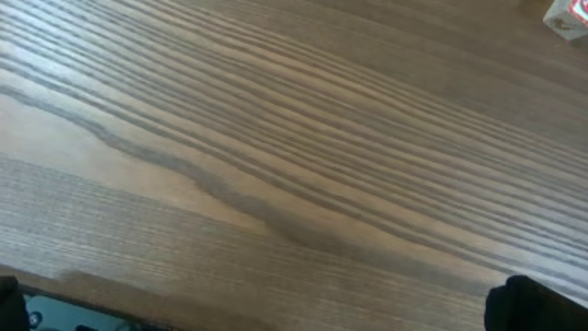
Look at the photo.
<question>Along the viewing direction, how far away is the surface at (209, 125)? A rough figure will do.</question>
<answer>0.35 m.</answer>
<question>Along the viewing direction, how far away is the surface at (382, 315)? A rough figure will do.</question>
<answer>0.37 m.</answer>
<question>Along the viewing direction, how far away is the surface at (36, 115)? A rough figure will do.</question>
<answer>0.33 m.</answer>
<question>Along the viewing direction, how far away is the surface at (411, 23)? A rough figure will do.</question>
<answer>0.39 m.</answer>
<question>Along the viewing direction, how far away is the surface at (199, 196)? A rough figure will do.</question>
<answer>0.35 m.</answer>
